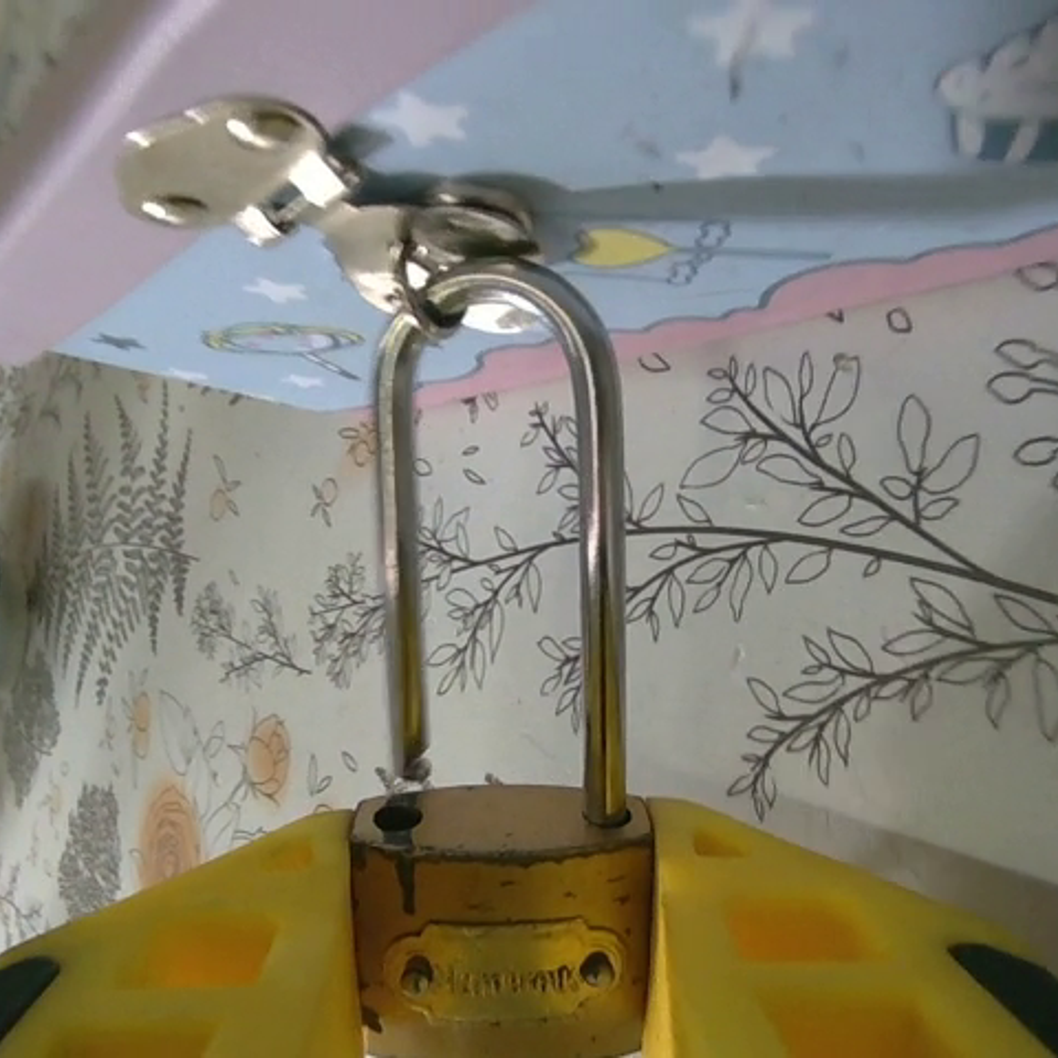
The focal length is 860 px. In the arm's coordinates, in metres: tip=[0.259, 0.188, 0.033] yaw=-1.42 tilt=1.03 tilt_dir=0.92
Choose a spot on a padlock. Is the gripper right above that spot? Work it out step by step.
Padlock: at (494, 946)
Going straight down, the gripper lands at: (500, 856)
Offset right in the image: about 0.010 m
Offset up in the image: about -0.006 m
Image right, in the arm's axes = (cos(yaw), sin(yaw)) = (cos(-1.42), sin(-1.42)) = (0.150, -0.989)
Image up, in the arm's axes = (-sin(yaw), cos(yaw)) = (0.989, 0.150)
Move = offset right * image right + offset up * image up = 0.010 * (0.150, -0.989) + (-0.006) * (0.989, 0.150) = (-0.004, -0.011) m
New position = tip + move = (0.259, 0.188) + (-0.004, -0.011) = (0.255, 0.177) m
Distance to move = sqrt((-0.004)^2 + (-0.011)^2) = 0.012 m
Lined up (within 0.02 m)? 0.012 < 0.02, so yes
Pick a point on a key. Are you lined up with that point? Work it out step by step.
Key: at (230, 166)
Going straight down, the gripper lands at: (500, 856)
Offset right in the image: about 0.018 m (as if seen from straight overhead; perspective puts the point's pixel left of the landing spot)
Offset up in the image: about 0.056 m
Image right, in the arm's axes = (cos(yaw), sin(yaw)) = (cos(-1.42), sin(-1.42)) = (0.150, -0.989)
Image up, in the arm's axes = (-sin(yaw), cos(yaw)) = (0.989, 0.150)
Move = offset right * image right + offset up * image up = 0.018 * (0.150, -0.989) + 0.056 * (0.989, 0.150) = (0.058, -0.009) m
New position = tip + move = (0.259, 0.188) + (0.058, -0.009) = (0.317, 0.179) m
Distance to move = sqrt(0.058^2 + (-0.009)^2) = 0.059 m
Lined up (within 0.02 m)? 0.059 >= 0.02, so no
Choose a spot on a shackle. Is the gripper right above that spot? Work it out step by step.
Shackle: at (598, 554)
Going straight down, the gripper lands at: (500, 856)
Offset right in the image: about 0.023 m
Offset up in the image: about 0.029 m
Image right, in the arm's axes = (cos(yaw), sin(yaw)) = (cos(-1.42), sin(-1.42)) = (0.150, -0.989)
Image up, in the arm's axes = (-sin(yaw), cos(yaw)) = (0.989, 0.150)
Move = offset right * image right + offset up * image up = 0.023 * (0.150, -0.989) + 0.029 * (0.989, 0.150) = (0.032, -0.018) m
New position = tip + move = (0.259, 0.188) + (0.032, -0.018) = (0.291, 0.170) m
Distance to move = sqrt(0.032^2 + (-0.018)^2) = 0.037 m
Lined up (within 0.02 m)? 0.037 >= 0.02, so no
